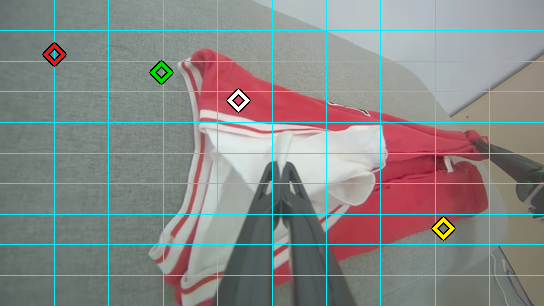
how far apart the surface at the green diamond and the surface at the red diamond roughly 0.073 meters
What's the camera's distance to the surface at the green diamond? 0.171 meters, roughly.
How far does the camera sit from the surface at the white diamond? The camera is 0.173 meters from the surface at the white diamond.
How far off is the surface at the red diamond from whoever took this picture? Around 0.139 meters.
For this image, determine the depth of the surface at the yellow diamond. 0.275 meters, roughly.
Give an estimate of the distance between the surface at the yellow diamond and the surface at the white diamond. About 0.318 meters, straight-line.
